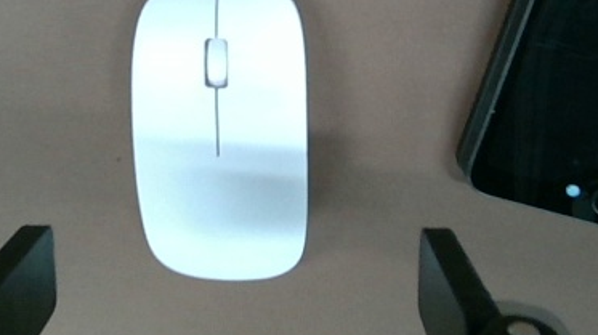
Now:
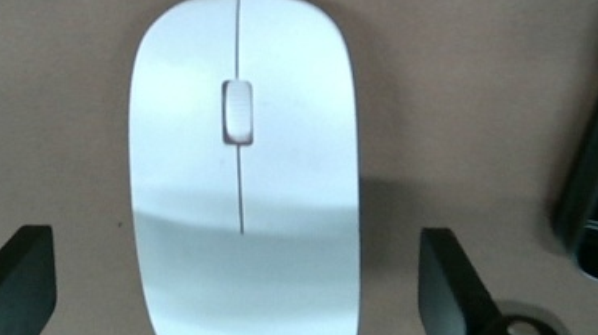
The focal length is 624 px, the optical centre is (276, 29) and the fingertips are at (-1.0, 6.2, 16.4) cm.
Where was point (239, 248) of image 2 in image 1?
[215, 171]
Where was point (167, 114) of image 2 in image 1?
[161, 66]
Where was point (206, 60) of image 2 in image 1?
[192, 23]
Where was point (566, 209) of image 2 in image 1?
[465, 143]
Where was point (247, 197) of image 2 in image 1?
[222, 128]
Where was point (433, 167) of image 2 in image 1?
[367, 112]
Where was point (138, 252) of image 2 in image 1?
[137, 175]
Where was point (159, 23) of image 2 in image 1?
out of view
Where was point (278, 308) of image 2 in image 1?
[243, 220]
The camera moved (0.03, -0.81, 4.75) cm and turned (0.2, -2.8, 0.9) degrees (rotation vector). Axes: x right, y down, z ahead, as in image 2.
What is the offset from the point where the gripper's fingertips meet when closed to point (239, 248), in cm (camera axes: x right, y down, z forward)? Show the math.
In image 1: (215, 171)
Lens distortion: small
With the camera's turn undone = (215, 171) rotated by (-0.2, 2.8, -0.9) degrees = (248, 173)
Disparity in y = 173 − 248 = -75 px
Pixels from centre = 173 − 29 = 144 px
Depth = (focal length × move down − pixels from centre × move ahead) ÷ disparity = (624 × (-0.81) − 144 × 4.75) ÷ (-75) = (-505.44 − 684) ÷ (-75) = -1189.44 ÷ (-75) = 15.9 cm
Right of the camera = (x − centre x) × depth ÷ focal length = (239 − 276) × 15.9 ÷ 624 = -0.9 cm
Down from the camera = (y − centre y) × depth ÷ focal length = (248 − 29) × 15.9 ÷ 624 = 5.6 cm
From the fingertips = (right, down, depth) − fingertips = (-0.9, 5.6, 15.9) − (-1.0, 6.2, 16.4) = (0.1, -0.6, -0.5) cm
If I closed now, would that point be between the fingertips? yes
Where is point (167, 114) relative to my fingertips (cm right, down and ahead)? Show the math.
In image 1: (161, 66)
Lens distortion: small
With the camera's turn undone = (161, 66) rotated by (-0.2, 2.8, -0.9) degrees = (193, 69)
Disparity in y = 69 − 114 = -45 px
Pixels from centre = 69 − 29 = 40 px
Depth = (focal length × move down − pixels from centre × move ahead) ÷ disparity = (624 × (-0.81) − 40 × 4.75) ÷ (-45) = (-505.44 − 190) ÷ (-45) = -695.44 ÷ (-45) = 15.5 cm
Right of the camera = (x − centre x) × depth ÷ focal length = (167 − 276) × 15.5 ÷ 624 = -2.7 cm
Down from the camera = (y − centre y) × depth ÷ focal length = (114 − 29) × 15.5 ÷ 624 = 2.1 cm
From the fingertips = (right, down, depth) − fingertips = (-2.7, 2.1, 15.5) − (-1.0, 6.2, 16.4) = (-1.7, -4.1, -0.9) cm
If I closed now, would that point be between the fingertips? no
